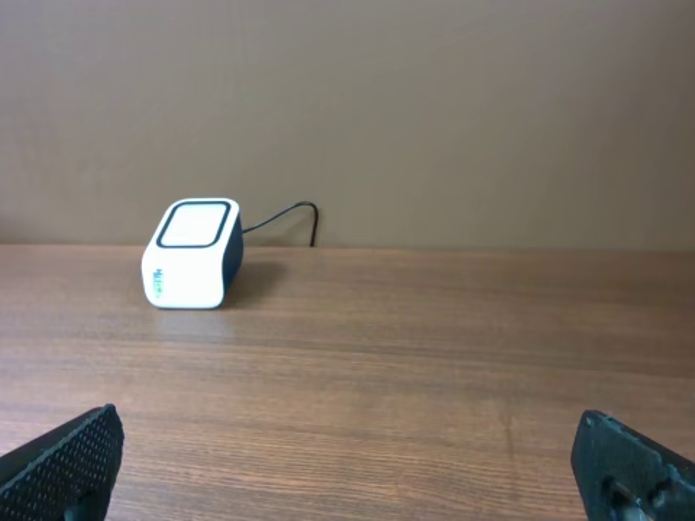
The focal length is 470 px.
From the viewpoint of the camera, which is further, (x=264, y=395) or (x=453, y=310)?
(x=453, y=310)

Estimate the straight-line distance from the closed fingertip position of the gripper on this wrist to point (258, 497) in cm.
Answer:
23.7

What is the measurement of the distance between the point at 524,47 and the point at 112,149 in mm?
531

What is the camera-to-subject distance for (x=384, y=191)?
60.3cm

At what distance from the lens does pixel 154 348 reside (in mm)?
446

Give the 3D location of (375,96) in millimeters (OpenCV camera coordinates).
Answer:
(33, -194, 552)

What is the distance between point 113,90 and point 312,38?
26.7 centimetres

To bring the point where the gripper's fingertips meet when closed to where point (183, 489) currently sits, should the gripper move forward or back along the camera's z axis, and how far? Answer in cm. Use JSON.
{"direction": "forward", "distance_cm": 20.7}

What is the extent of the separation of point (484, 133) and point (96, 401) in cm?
48.4

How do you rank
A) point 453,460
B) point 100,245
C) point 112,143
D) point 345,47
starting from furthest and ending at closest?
point 100,245 → point 112,143 → point 345,47 → point 453,460

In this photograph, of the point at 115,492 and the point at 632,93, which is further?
the point at 632,93

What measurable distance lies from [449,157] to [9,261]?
2.019ft

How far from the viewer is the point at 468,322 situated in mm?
463

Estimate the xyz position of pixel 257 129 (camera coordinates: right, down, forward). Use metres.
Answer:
(-0.114, -0.165, 0.590)

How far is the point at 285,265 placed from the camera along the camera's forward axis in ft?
1.948

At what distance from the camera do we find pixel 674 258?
566mm

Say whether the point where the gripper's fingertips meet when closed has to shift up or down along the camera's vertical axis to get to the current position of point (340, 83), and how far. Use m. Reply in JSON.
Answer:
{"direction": "up", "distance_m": 0.243}

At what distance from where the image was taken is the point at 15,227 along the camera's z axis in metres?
0.711

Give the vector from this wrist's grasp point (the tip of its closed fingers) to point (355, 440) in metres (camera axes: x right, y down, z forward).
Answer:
(0.006, 0.093, 0.239)

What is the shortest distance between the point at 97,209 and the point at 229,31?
324 millimetres

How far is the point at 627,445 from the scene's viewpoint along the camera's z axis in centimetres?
7.7

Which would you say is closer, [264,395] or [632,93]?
[264,395]

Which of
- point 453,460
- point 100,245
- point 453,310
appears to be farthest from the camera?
point 100,245

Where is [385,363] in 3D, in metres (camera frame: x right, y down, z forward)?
(0.034, 0.090, 0.410)

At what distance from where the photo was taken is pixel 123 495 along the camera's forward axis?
29.9cm

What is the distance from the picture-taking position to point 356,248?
25.24 inches

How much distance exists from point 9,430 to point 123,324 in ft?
0.484
